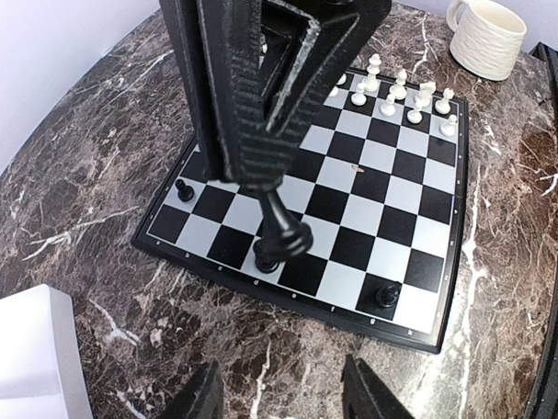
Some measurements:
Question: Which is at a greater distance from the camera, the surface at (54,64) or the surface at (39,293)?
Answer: The surface at (54,64).

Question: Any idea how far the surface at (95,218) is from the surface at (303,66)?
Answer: 30.0 cm.

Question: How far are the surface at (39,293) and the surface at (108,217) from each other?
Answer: 11.0 cm.

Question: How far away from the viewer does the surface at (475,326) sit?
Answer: 22.3 cm.

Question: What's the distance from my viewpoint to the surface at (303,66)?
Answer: 8.6 cm.

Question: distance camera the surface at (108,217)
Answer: 29.9 cm.

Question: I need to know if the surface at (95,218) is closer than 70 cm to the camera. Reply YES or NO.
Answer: YES.

